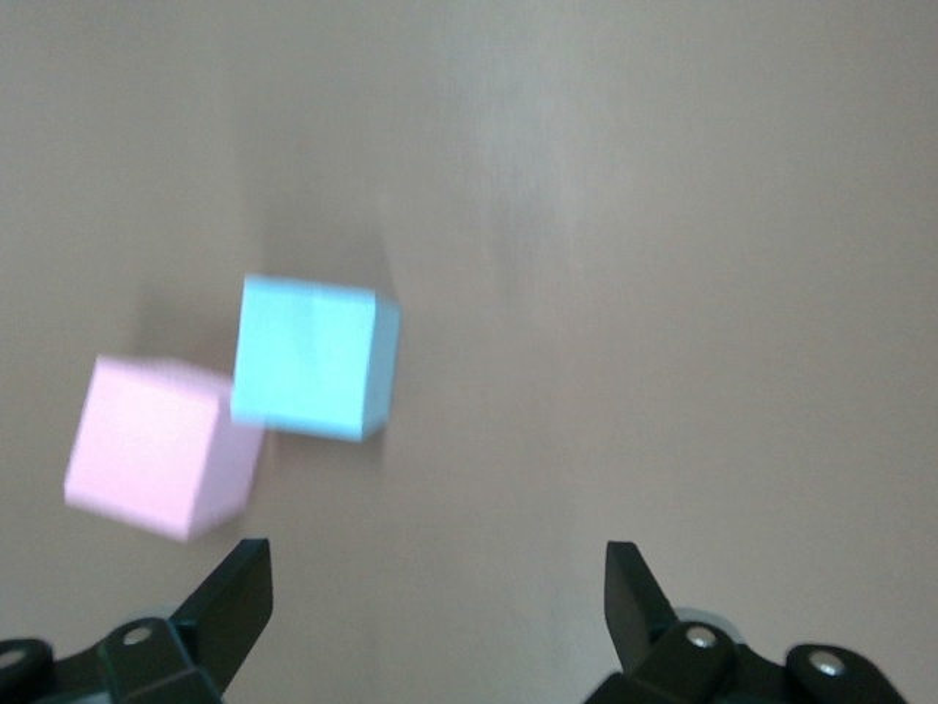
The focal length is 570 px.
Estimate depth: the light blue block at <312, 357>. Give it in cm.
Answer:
24.5cm
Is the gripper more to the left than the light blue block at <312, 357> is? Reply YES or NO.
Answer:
NO
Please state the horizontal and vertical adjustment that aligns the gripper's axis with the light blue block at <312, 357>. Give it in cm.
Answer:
left: 5.9cm; up: 5.5cm
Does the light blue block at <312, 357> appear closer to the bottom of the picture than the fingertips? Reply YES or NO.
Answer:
NO
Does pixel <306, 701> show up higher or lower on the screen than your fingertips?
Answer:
lower
